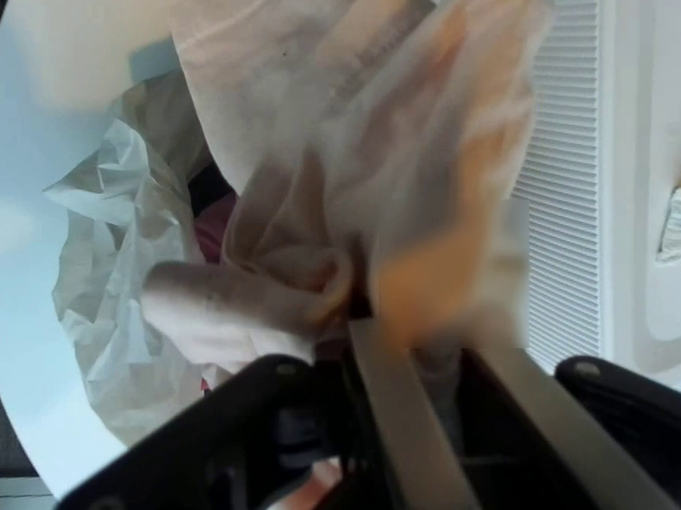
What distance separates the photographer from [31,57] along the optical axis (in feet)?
1.231

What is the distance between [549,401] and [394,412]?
29mm

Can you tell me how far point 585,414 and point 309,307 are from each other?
2.44 inches

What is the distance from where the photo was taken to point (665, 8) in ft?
1.139

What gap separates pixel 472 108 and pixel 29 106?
0.362m

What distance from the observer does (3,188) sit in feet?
1.294

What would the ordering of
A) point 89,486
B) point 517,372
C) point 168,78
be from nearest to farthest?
point 89,486 < point 517,372 < point 168,78

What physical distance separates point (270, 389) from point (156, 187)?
0.780 ft

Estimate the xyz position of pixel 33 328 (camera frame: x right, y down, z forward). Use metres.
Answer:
(-0.244, 0.059, 0.436)

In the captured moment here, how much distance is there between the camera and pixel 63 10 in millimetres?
373

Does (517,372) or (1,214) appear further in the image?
(1,214)

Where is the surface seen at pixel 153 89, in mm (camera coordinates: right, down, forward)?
(-132, -118, 393)

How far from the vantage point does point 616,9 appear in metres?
0.337

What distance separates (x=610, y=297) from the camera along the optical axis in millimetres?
420

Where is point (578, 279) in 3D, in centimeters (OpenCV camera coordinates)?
(17.7, 1.8, 44.5)

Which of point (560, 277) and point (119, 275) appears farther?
point (560, 277)

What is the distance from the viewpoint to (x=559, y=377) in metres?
0.128

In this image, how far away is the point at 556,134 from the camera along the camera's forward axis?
416mm

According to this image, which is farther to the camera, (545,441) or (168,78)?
(168,78)

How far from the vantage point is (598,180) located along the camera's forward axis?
1.290 ft

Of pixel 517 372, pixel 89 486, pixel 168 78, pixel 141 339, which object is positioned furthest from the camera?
pixel 168 78

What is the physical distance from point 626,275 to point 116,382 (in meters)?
0.348
